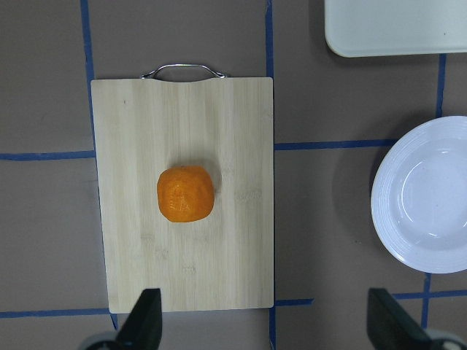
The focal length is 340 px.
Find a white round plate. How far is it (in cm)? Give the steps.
Pixel: (419, 192)
Opposite edges: (419, 126), (419, 270)
Size in pixels = 270 - 126 = 144 px
Actual size ~ 20.3 cm
Distance from the camera = focal length * actual size / size in pixels = 340 * 20.3 / 144 = 47.9 cm
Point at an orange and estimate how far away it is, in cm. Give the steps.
Pixel: (185, 189)
Opposite edges: (183, 166), (187, 222)
Size in pixels = sqrt((187 - 183)**2 + (222 - 166)**2) = 56 px
Actual size ~ 6.8 cm
Distance from the camera = focal length * actual size / size in pixels = 340 * 6.8 / 56 = 41.3 cm
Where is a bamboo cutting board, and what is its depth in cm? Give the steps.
Pixel: (211, 262)
Opposite edges: (181, 83), (188, 310)
Size in pixels = sqrt((188 - 181)**2 + (310 - 83)**2) = 227 px
Actual size ~ 32.4 cm
Distance from the camera = focal length * actual size / size in pixels = 340 * 32.4 / 227 = 48.5 cm
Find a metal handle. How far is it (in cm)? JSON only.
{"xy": [151, 76], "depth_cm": 45.4}
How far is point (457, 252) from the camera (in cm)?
49.0
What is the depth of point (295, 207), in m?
0.492
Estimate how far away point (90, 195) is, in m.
0.479
